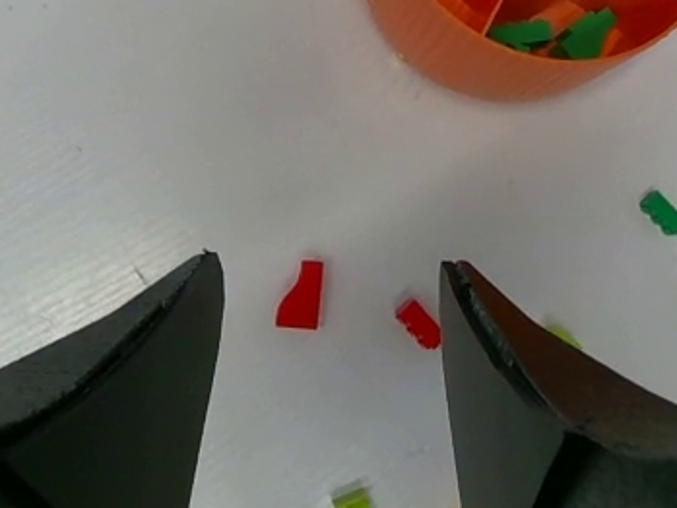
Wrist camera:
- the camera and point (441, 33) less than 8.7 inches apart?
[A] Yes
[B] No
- B
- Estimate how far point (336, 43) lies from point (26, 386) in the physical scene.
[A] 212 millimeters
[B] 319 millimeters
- B
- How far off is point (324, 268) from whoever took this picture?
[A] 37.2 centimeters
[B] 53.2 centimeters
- A
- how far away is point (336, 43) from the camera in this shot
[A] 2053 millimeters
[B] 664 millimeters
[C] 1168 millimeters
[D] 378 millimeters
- D
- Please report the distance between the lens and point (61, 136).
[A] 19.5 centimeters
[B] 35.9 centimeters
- B
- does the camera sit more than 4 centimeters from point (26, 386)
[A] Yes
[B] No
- A
